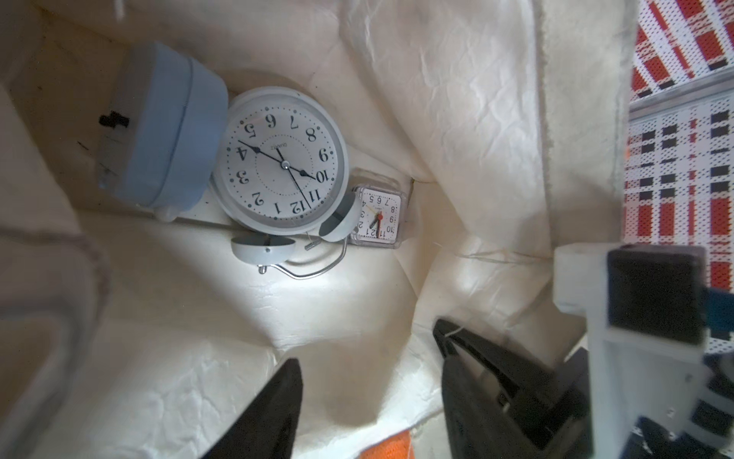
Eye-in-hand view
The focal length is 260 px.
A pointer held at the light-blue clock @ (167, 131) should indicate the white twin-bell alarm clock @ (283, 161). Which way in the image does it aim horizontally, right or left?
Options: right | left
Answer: right
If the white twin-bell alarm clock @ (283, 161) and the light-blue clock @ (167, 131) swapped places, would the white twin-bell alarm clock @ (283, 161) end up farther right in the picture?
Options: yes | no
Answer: no
